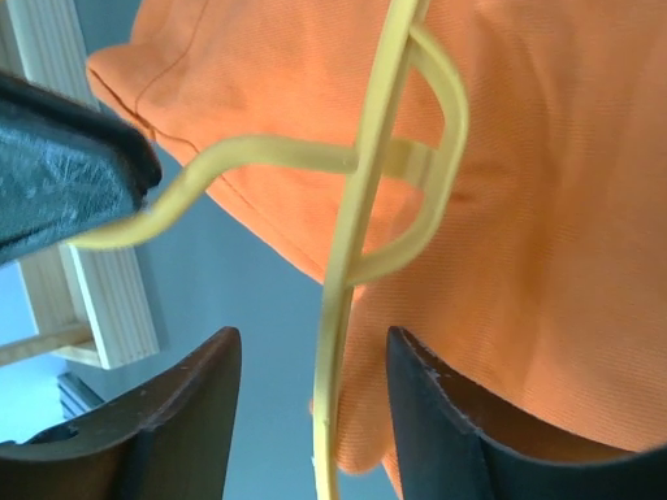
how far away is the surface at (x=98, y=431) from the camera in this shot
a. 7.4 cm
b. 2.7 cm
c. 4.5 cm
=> a
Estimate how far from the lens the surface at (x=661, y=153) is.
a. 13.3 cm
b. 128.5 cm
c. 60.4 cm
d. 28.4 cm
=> a
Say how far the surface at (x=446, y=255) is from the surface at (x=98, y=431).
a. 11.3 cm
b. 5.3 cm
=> a
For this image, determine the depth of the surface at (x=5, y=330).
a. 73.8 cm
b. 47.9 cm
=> a
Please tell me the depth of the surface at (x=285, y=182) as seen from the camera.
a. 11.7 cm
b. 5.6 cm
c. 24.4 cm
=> c
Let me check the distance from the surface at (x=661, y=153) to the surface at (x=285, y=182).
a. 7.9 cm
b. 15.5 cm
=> b
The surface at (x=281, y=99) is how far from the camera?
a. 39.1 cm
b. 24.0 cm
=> b
